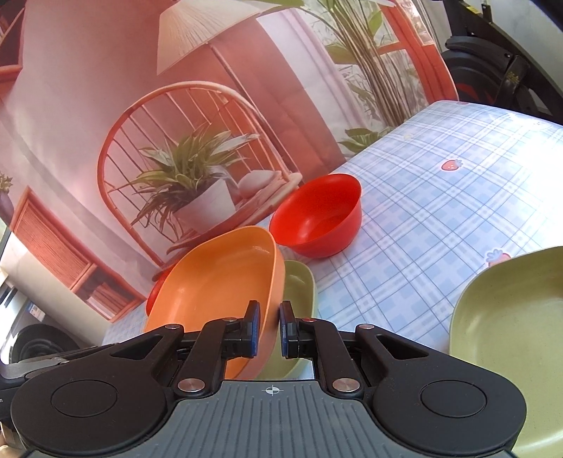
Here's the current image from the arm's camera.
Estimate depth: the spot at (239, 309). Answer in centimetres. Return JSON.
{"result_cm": 18}
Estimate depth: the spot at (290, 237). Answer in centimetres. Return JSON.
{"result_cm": 32}
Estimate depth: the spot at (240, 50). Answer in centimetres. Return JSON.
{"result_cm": 41}
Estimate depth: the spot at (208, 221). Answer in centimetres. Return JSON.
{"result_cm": 60}
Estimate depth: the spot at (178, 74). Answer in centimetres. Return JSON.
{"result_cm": 41}
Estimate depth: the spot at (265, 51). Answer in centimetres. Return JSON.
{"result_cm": 42}
